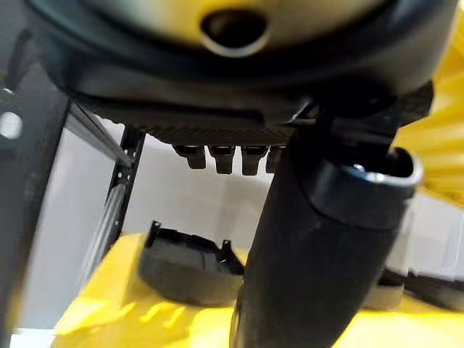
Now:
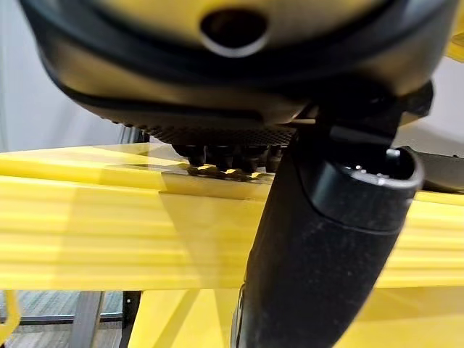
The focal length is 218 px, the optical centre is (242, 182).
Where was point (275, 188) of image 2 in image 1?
on the gripper
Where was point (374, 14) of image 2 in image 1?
on the gripper
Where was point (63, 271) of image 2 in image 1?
out of view
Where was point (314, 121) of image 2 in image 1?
on the gripper
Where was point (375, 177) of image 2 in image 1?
on the gripper
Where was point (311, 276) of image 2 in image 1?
on the gripper
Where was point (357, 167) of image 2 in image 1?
on the gripper
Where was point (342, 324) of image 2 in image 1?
on the gripper
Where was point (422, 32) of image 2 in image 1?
on the gripper
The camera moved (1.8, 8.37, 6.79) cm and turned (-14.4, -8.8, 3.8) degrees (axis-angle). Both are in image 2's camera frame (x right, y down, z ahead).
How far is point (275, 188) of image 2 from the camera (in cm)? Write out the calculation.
Same point in image 1: it moves with the camera, so can't triangulate
Estimated depth ≈ 6.8 cm
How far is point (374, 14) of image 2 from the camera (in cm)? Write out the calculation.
Same point in image 1: it moves with the camera, so can't triangulate
Estimated depth ≈ 4.0 cm
